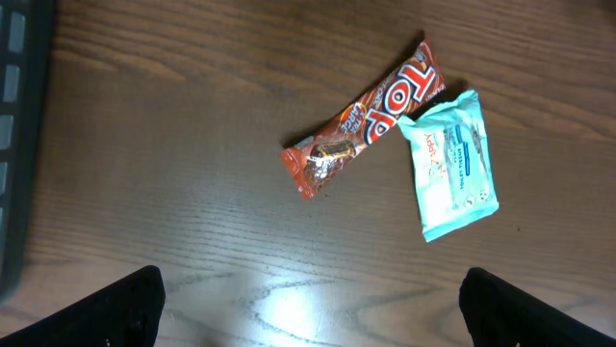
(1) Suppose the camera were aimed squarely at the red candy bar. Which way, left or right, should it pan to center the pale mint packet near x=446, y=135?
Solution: right
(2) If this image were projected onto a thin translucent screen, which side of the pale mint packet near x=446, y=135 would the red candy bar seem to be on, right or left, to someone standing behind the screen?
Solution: right
